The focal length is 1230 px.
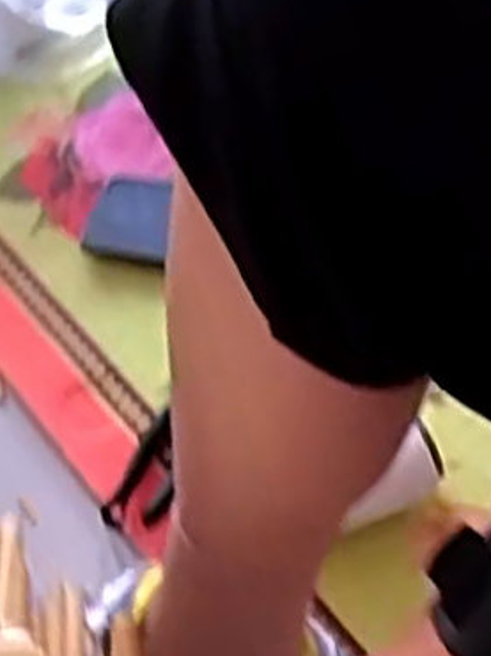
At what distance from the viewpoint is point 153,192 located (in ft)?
2.972

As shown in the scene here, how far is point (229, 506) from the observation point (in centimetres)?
52.5

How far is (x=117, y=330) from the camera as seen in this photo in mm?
848

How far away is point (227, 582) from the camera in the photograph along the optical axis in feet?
1.859

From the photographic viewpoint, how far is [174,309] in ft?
1.584

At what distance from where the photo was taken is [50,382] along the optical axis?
82.4cm

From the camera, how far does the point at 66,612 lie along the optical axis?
1.556 ft

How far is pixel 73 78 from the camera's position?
98.6 centimetres

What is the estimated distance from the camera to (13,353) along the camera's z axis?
2.747 ft

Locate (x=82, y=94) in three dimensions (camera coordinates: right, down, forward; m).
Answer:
(-0.132, -0.189, 0.987)
